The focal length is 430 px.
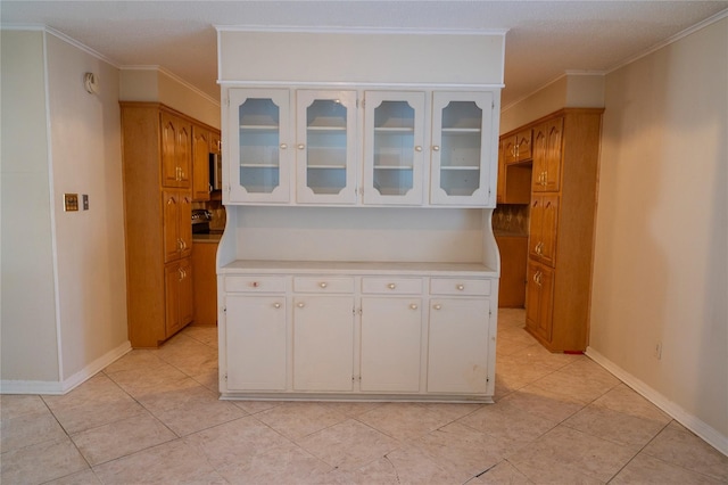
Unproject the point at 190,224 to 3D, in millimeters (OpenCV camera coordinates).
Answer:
(-1797, -183, 4477)

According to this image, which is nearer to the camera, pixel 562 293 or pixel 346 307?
pixel 346 307

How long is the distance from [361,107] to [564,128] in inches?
79.6

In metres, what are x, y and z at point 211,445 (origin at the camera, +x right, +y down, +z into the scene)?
(-0.87, 1.15, 2.45)

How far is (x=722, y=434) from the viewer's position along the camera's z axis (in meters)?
2.47

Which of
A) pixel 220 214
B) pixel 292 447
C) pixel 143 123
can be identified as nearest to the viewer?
pixel 292 447

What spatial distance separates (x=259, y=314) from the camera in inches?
115

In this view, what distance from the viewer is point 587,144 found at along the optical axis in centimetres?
380

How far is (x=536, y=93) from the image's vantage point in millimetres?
4422

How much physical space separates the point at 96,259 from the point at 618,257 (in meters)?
4.23

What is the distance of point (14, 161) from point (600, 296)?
4.63 meters

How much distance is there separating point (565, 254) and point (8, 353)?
14.6 feet

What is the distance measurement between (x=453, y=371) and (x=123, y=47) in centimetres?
340

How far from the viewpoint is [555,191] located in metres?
3.95

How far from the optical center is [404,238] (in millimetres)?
3275

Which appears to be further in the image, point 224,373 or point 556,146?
point 556,146

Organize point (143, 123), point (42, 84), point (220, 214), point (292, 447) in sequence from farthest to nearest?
point (220, 214), point (143, 123), point (42, 84), point (292, 447)

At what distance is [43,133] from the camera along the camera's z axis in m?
2.93

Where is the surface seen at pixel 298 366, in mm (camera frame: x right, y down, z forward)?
(-445, 840, 2941)

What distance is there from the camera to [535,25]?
275 centimetres

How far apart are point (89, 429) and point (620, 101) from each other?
14.8ft

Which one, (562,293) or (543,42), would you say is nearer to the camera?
(543,42)

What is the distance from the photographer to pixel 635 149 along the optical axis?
11.0ft
